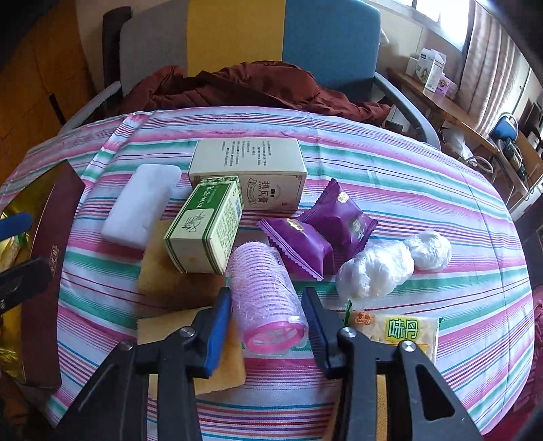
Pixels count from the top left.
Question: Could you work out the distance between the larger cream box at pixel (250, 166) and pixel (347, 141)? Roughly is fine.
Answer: Around 7 inches

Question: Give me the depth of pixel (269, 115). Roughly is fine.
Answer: Around 11 inches

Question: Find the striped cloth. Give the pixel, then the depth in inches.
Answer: (424, 176), 10 inches

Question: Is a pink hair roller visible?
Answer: Yes

